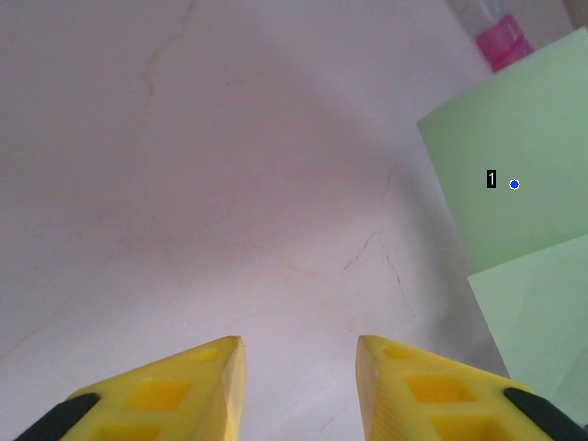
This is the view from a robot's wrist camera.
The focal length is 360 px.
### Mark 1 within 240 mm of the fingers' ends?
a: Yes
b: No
a

